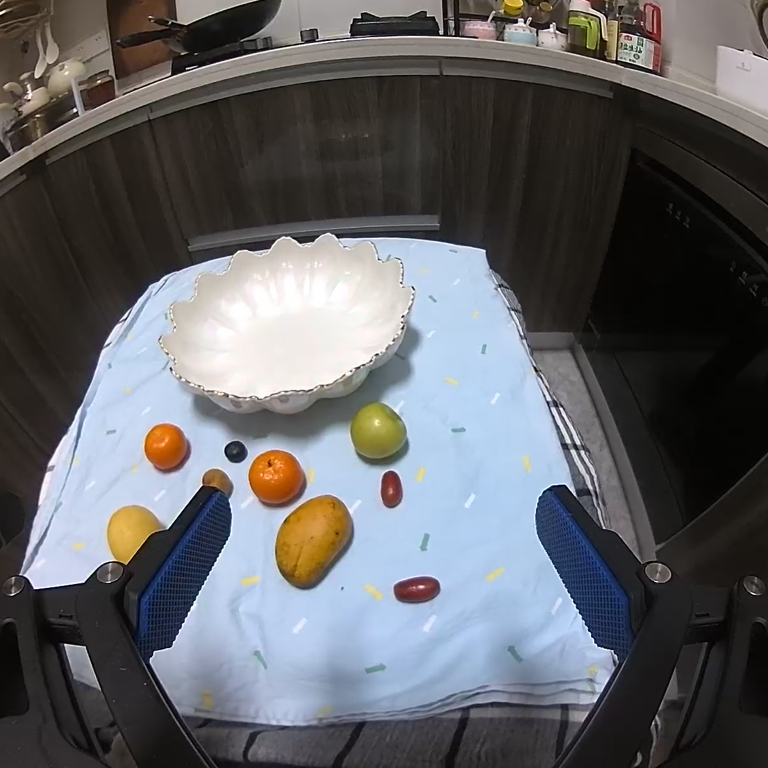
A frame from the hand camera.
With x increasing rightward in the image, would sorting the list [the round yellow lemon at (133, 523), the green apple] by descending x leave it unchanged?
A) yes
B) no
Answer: B
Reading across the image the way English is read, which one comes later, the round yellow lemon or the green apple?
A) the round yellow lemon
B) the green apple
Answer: B
